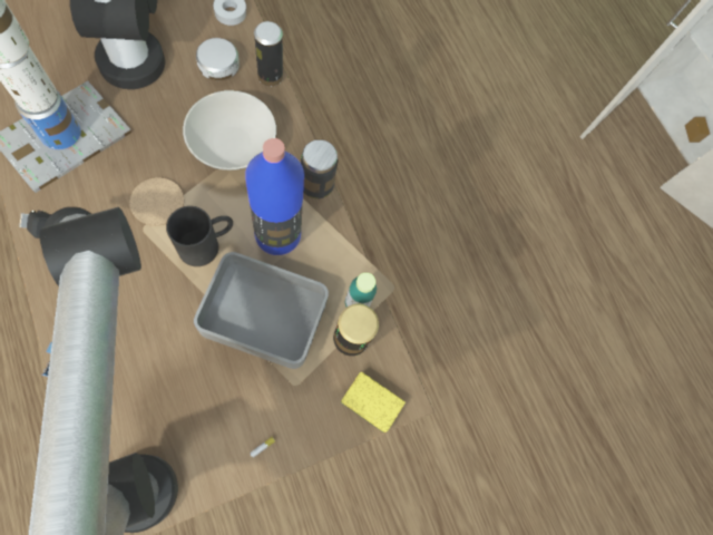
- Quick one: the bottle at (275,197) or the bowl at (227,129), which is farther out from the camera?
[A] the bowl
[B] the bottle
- [A]
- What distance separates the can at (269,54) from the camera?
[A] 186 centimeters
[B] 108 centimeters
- [B]
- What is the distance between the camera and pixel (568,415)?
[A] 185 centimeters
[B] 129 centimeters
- [A]
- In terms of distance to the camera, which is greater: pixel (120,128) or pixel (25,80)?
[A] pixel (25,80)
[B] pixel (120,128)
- [B]
